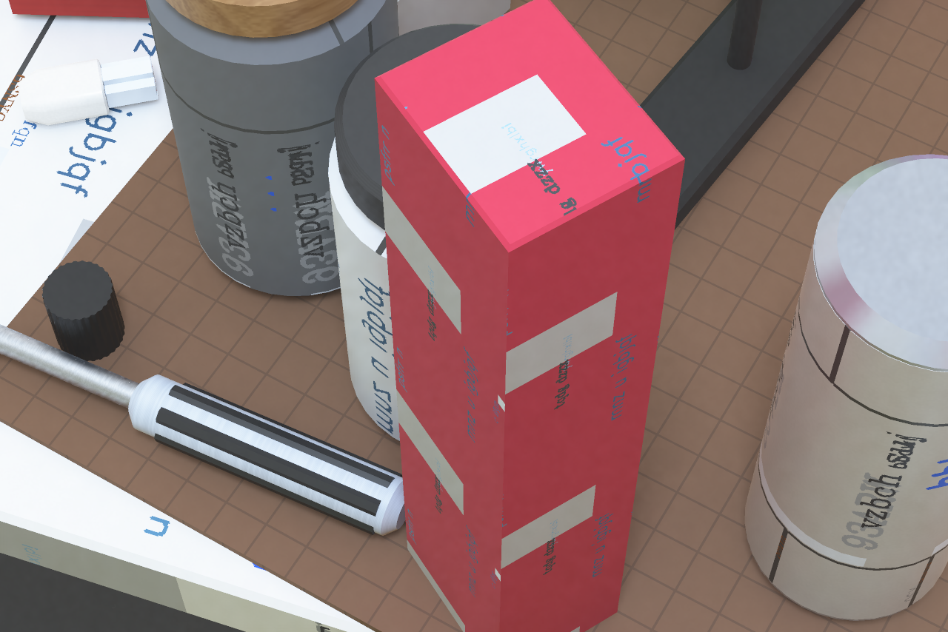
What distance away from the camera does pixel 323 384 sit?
54.3 cm

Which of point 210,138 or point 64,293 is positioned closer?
point 210,138

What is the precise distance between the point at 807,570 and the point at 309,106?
0.544 ft

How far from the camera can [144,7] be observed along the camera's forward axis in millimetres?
604

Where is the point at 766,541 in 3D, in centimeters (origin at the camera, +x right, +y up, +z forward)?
(7.3, -5.6, 49.6)

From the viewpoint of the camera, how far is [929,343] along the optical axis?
0.39 m

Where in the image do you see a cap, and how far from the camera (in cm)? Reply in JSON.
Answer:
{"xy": [84, 310], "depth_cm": 52.9}

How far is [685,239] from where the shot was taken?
567mm

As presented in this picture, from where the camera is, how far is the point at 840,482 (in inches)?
17.55

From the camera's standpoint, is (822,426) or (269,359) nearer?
(822,426)

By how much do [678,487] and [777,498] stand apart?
5.3 cm

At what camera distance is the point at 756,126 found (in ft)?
1.91

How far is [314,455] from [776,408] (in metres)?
0.12

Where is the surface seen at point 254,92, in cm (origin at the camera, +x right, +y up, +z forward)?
(-5.2, 5.3, 47.4)

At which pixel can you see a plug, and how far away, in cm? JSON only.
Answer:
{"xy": [85, 89], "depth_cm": 58.5}

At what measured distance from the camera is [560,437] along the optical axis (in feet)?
1.32

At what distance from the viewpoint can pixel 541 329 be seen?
1.179 feet

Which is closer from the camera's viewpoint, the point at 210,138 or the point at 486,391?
the point at 486,391

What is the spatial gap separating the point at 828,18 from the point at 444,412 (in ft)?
0.78
